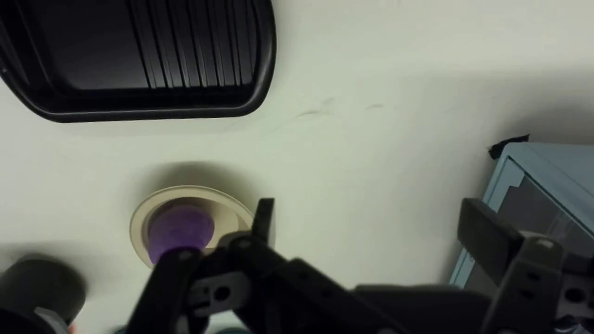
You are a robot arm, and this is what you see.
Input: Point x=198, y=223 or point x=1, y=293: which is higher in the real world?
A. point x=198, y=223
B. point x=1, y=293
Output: B
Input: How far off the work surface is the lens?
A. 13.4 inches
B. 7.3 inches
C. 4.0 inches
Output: A
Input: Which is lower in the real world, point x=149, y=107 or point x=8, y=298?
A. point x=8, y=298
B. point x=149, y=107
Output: B
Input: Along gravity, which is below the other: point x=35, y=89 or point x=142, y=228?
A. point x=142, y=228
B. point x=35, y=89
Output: B
